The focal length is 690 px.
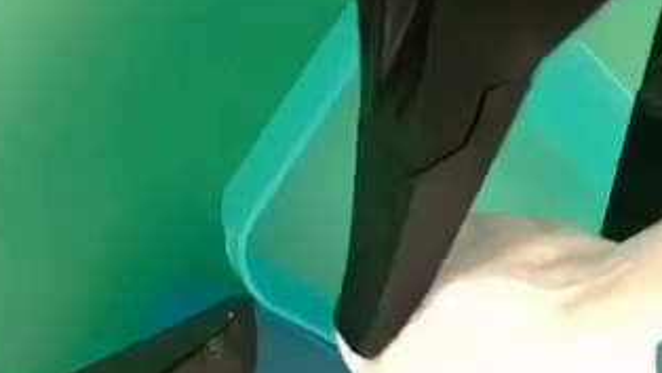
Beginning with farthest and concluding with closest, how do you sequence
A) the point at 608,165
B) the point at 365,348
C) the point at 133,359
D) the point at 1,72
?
the point at 608,165 → the point at 1,72 → the point at 365,348 → the point at 133,359

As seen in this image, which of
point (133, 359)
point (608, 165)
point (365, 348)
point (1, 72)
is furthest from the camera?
point (608, 165)

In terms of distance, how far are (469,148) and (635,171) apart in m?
0.06

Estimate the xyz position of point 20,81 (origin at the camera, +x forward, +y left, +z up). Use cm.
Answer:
(22.1, 9.3, 3.2)

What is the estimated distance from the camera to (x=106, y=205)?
0.23 m

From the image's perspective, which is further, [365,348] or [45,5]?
[45,5]

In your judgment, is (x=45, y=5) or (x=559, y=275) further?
(x=45, y=5)

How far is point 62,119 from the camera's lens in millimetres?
226

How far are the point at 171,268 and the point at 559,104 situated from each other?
0.17 meters

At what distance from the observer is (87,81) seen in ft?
0.75

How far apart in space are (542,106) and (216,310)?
0.729 ft

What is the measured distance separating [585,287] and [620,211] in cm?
4.5

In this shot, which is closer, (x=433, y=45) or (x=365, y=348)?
(x=433, y=45)

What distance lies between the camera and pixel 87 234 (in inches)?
9.12

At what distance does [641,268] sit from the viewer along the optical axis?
0.305 ft

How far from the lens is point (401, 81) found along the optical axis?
0.300ft

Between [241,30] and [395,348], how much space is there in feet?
0.53

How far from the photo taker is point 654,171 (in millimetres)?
130

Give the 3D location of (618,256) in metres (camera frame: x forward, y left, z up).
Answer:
(0.097, -0.043, -0.010)

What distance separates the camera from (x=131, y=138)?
0.23m

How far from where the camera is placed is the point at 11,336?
22.6 cm

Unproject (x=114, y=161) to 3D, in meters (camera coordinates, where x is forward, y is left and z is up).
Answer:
(0.233, 0.069, 0.008)
